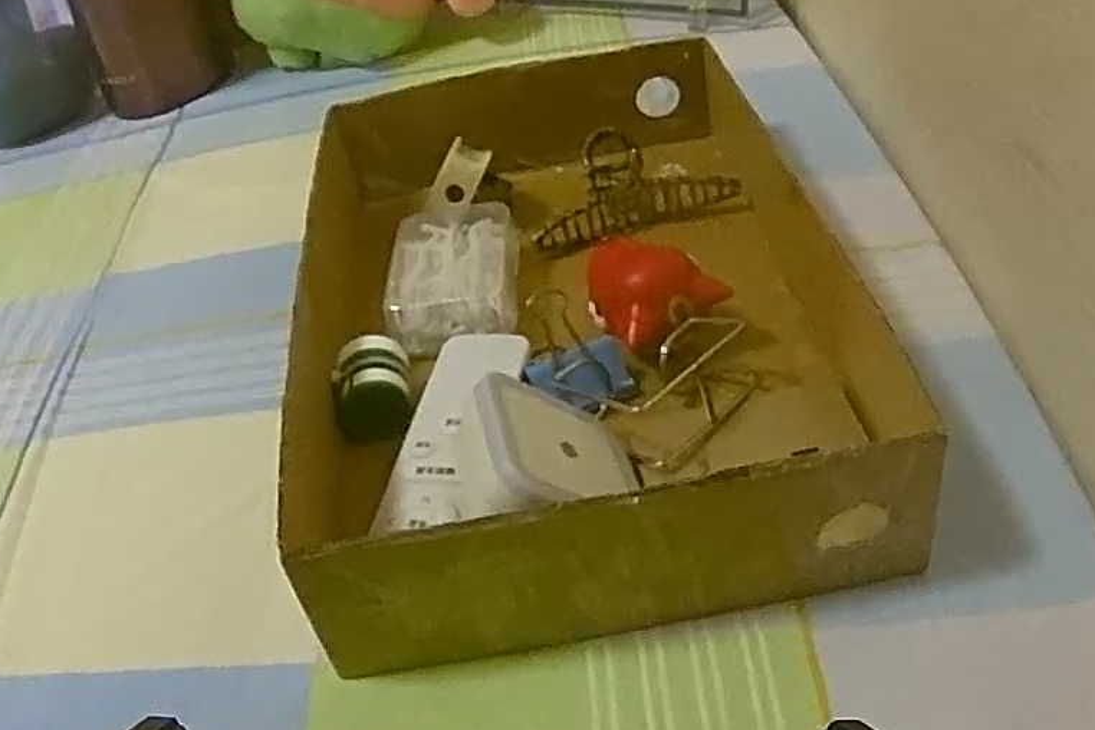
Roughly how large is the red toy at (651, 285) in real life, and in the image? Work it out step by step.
Physical size: about 4.6 cm
Edge pixels: (611, 331), (682, 250)
Size in the image = sqrt((682 - 611)^2 + (331 - 250)^2) = 108 px
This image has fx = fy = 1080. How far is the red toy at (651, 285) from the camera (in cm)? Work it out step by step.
Depth = focal length * physical size / size in the image = 1080 * 4.6 / 108 = 46.0 cm
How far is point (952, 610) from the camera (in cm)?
34.4
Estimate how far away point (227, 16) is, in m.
0.806
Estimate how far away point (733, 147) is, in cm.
53.8
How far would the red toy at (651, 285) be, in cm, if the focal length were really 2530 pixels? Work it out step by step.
Depth = focal length * physical size / size in the image = 2530 * 4.6 / 108 = 107.8 cm
